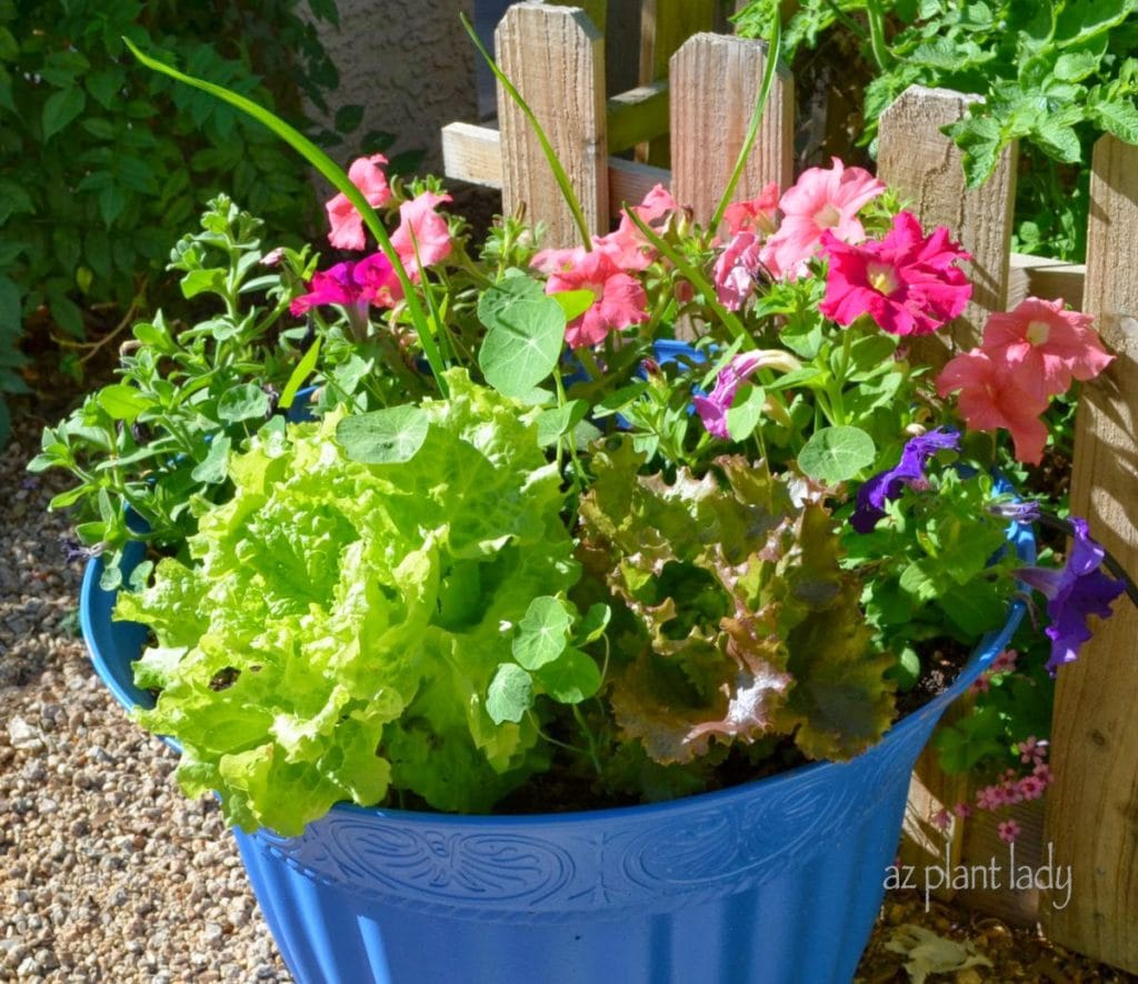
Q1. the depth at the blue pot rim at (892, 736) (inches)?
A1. Approximately 45.4 inches.

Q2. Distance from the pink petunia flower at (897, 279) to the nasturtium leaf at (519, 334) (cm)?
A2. They're about 19.9 centimeters apart.

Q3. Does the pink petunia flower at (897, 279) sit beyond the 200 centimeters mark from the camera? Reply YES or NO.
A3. NO.

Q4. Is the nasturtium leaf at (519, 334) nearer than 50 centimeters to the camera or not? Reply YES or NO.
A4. NO.

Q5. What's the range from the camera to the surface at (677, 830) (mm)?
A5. Its depth is about 1106 millimeters.

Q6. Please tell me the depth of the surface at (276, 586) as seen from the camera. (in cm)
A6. About 114.3 centimeters from the camera.

